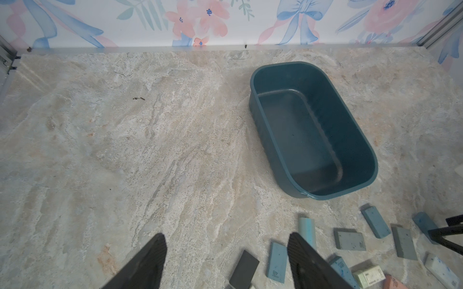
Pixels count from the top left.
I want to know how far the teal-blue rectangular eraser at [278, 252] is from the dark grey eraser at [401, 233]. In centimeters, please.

around 22.4 cm

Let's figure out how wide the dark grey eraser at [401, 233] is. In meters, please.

around 0.030 m

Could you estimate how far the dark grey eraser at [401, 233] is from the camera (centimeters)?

around 27.7 cm

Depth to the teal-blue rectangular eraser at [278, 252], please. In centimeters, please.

around 24.2 cm

